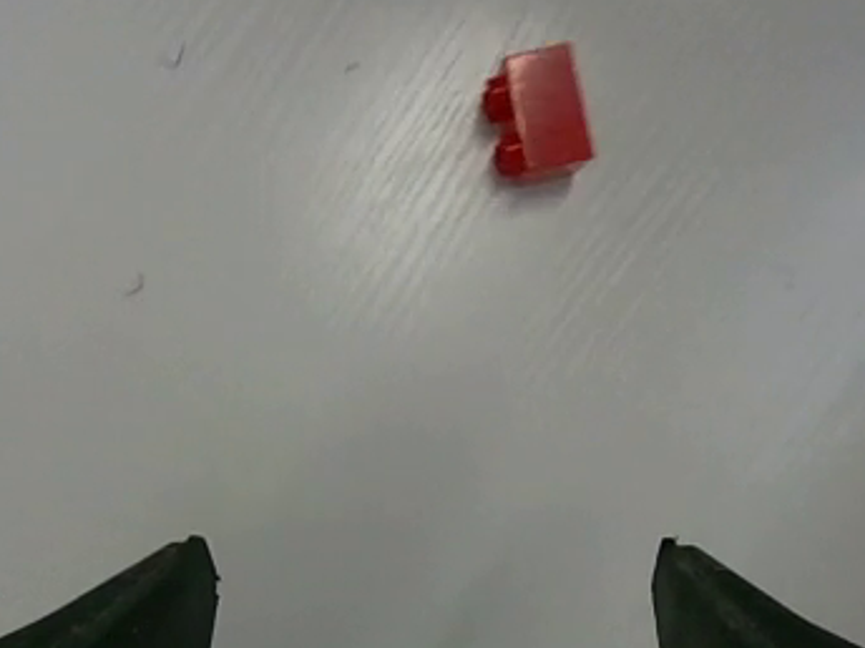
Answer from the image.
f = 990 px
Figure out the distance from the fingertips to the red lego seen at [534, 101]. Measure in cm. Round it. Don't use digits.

sixteen centimetres

